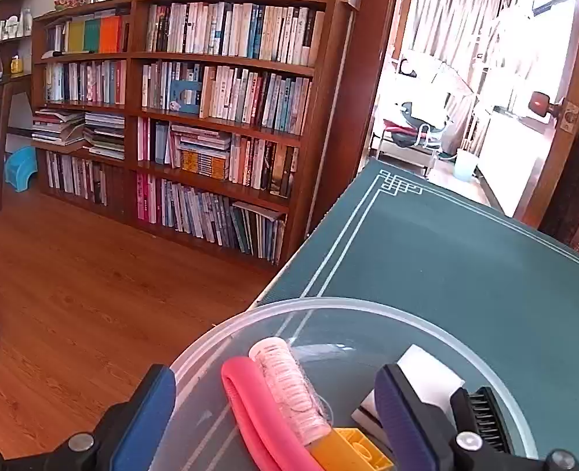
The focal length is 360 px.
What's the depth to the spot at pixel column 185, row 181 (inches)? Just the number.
55.8

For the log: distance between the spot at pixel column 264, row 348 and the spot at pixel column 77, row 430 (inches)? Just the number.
34.3

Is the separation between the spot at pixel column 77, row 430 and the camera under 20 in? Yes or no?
No

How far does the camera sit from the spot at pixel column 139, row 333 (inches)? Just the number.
42.1

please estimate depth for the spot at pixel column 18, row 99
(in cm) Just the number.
159.0

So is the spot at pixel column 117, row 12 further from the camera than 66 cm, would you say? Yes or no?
Yes

